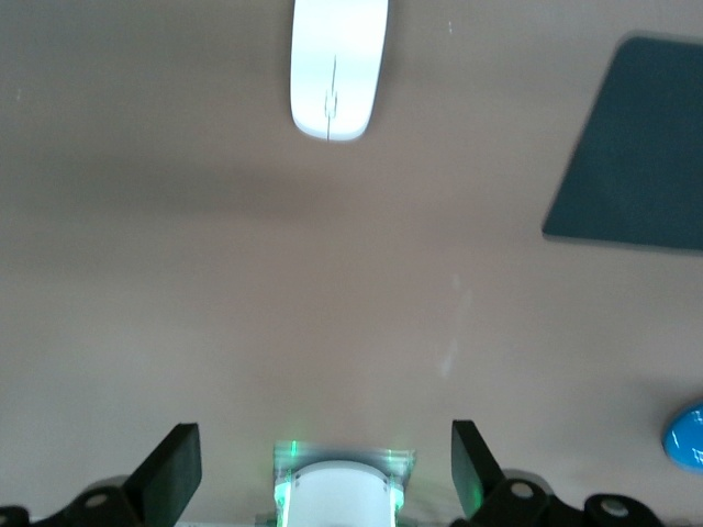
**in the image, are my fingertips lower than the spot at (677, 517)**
no

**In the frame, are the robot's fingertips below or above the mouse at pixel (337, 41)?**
below

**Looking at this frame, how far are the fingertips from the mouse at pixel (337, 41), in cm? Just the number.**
23.2

